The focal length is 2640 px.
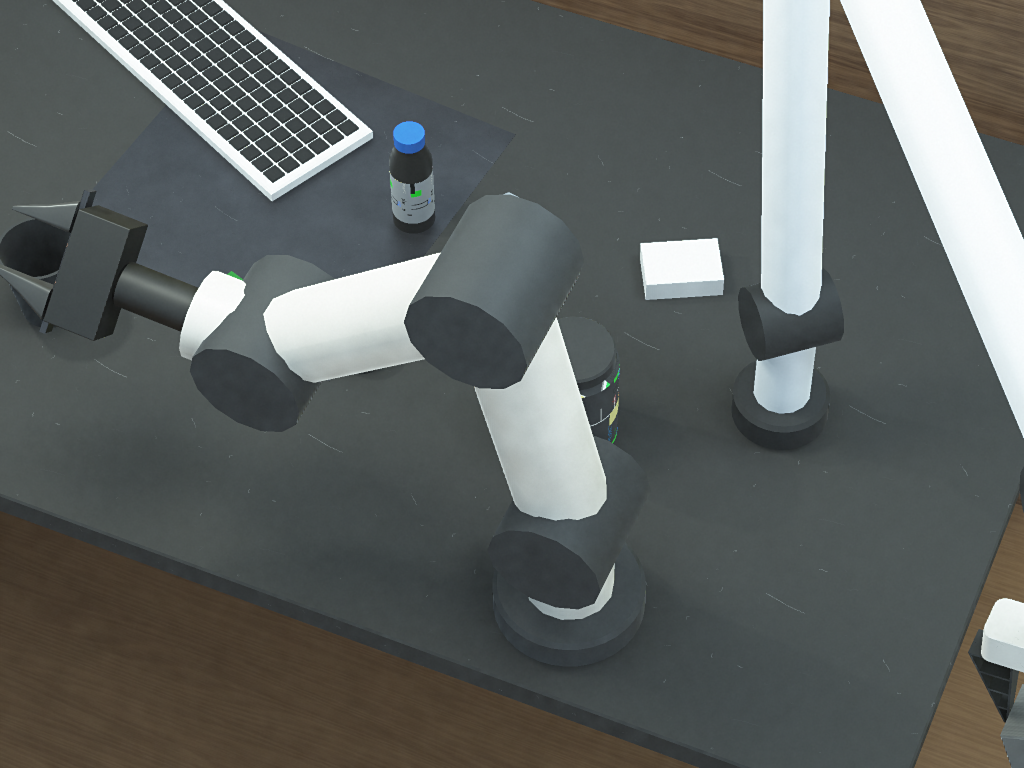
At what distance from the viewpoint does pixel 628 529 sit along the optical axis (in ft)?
7.31

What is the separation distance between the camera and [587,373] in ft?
7.69

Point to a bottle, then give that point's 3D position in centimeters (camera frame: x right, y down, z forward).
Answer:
[411,179], at (-9.7, -19.7, 254.8)

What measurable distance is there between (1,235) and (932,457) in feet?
2.94

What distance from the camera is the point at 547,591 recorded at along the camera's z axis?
7.329 ft

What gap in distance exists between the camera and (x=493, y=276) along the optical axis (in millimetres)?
1986

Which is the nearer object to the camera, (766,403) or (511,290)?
(511,290)

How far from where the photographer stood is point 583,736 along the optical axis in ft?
9.91

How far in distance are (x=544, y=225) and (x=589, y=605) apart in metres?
0.37

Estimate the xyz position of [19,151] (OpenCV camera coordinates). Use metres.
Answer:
(-0.500, -0.236, 2.685)

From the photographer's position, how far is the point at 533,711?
3.04 meters

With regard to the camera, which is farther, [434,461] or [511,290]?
[434,461]

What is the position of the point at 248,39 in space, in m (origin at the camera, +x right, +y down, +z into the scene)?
(-0.275, -0.359, 2.754)

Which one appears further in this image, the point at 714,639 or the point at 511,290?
the point at 714,639

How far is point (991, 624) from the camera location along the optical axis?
6.237ft

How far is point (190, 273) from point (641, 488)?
1.904 feet

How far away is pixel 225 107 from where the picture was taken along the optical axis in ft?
8.86

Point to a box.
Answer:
(681, 269)

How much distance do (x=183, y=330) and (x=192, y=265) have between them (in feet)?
1.25
